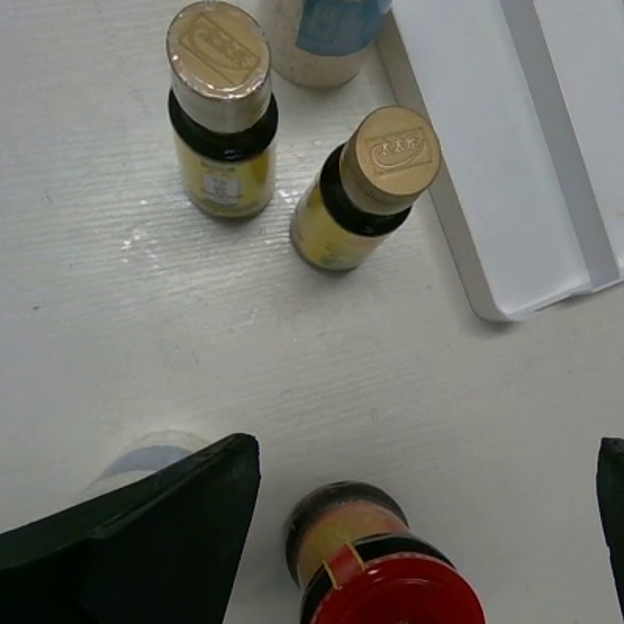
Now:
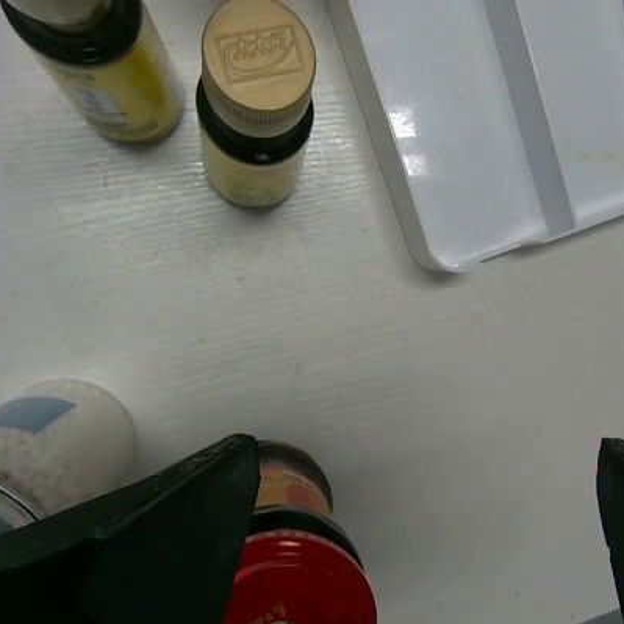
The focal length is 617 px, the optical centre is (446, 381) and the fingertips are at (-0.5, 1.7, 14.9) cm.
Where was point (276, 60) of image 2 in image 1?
[411, 155]
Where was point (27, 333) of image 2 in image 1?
[136, 390]
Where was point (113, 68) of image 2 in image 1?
[248, 163]
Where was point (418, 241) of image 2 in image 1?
[482, 295]
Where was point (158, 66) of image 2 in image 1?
[270, 159]
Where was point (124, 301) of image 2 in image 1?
[221, 357]
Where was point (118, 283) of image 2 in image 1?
[216, 342]
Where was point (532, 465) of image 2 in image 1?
[584, 497]
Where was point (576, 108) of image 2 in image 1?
[612, 172]
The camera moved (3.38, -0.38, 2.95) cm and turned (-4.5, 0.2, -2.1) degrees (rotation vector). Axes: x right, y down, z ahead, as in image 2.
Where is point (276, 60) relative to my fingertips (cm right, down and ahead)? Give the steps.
Same point in image 1: (411, 155)
Lens distortion: small
With the camera's turn undone = (411, 155) rotated by (4.5, -0.2, 2.1) degrees = (417, 97)
Shift in x = 417 - 276 = 141 px
Pixels from centre = 417 - 446 = -29 px
Depth = (focal length × move right - pixels from centre × move ahead) / shift = (617 × 3.38 - (-29) × 2.95) / 141 = (2085.46 - (-85.55)) / 141 = 2171.01 / 141 = 15.4 cm
Right of the camera = (x - centre x) × depth / focal length = (276 - 446) × 15.4 / 617 = -4.2 cm
Down from the camera = (y - centre y) × depth / focal length = (60 - 381) × 15.4 / 617 = -8.0 cm
Offset = (right, down, depth) - fingertips = (-4.2, -8.0, 15.4) - (-0.5, 1.7, 14.9) = (-3.7, -9.7, 0.5) cm
Would the fingertips close on that exact spot? no
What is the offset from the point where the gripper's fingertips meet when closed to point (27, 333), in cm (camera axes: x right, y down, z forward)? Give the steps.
Same point in image 1: (136, 390)
Lens distortion: small
With the camera's turn undone = (136, 390) rotated by (4.5, -0.2, 2.1) degrees = (133, 330)
Shift in x = 133 - 27 = 106 px
Pixels from centre = 133 - 446 = -313 px
Depth = (focal length × move right - pixels from centre × move ahead) / shift = (617 × 3.38 - (-313) × 2.95) / 106 = (2085.46 - (-923.35)) / 106 = 3008.81 / 106 = 28.4 cm
Right of the camera ≈ -19.6 cm
Down from the camera ≈ -2.2 cm
Offset = (right, down, depth) - fingertips = (-19.6, -2.2, 28.4) - (-0.5, 1.7, 14.9) = (-19.1, -3.9, 13.5) cm
Would the fingertips close on that exact spot? no
